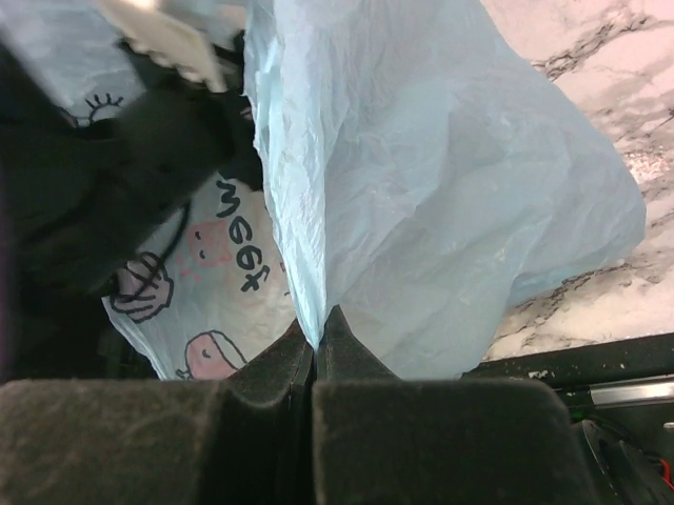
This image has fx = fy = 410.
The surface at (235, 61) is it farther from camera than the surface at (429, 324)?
No
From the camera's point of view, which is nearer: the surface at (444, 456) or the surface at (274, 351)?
surface at (444, 456)
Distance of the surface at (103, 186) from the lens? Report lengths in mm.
177
